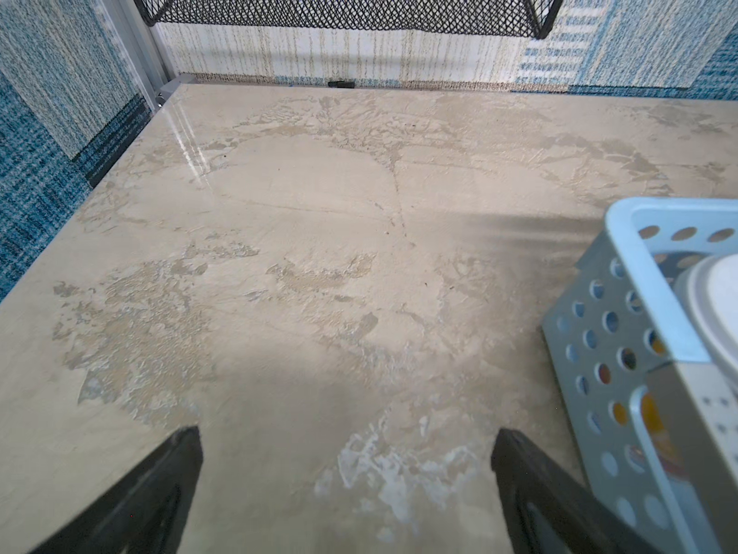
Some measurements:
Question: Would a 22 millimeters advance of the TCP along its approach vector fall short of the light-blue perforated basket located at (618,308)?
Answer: Yes

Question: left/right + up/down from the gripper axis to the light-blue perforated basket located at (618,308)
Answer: 0.097 meters right and 0.025 meters up

